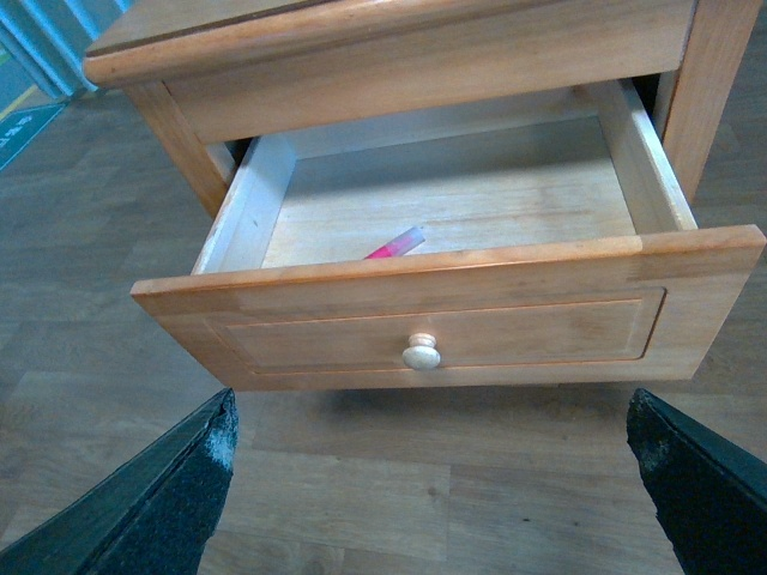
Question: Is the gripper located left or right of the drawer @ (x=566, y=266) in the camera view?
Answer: Left.

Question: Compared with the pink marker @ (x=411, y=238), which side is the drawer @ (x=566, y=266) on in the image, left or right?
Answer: Right.

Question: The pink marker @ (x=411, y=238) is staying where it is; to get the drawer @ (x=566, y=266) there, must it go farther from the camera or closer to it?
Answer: Farther.

